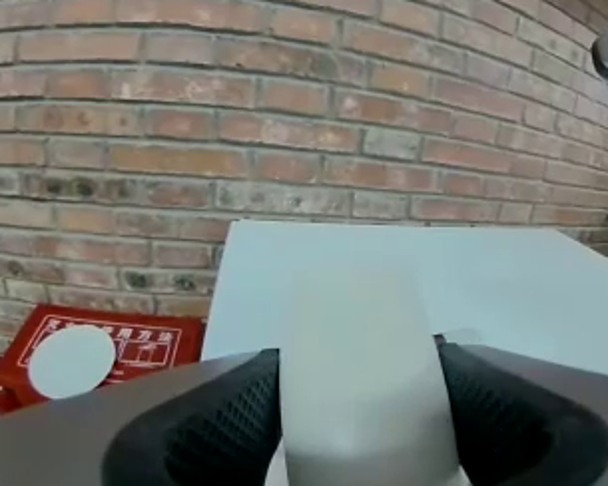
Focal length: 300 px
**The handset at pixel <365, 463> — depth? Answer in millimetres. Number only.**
74

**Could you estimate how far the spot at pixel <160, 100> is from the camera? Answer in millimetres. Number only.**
428

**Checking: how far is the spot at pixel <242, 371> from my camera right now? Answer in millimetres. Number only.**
79

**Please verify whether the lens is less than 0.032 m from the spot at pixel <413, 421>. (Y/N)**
N

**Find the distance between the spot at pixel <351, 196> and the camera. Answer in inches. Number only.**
21.2

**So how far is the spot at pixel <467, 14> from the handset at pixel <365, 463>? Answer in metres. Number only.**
0.641

